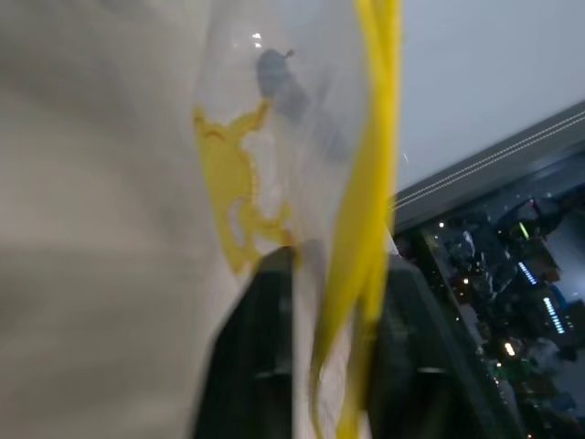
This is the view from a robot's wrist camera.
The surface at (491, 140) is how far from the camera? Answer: It's roughly 79.9 cm from the lens.
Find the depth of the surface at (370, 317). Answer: Its depth is about 6.5 cm.
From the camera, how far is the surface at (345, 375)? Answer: Estimated at 7.0 cm.
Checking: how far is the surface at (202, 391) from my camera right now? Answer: Looks like 6.1 cm.
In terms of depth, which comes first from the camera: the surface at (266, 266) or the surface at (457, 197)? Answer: Closer: the surface at (266, 266)
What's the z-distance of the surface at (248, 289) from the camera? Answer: It's about 7.4 cm away.
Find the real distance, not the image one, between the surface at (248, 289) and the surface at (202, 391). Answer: About 2.1 cm, straight-line.
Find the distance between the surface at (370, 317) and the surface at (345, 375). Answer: That's roughly 1.4 cm.
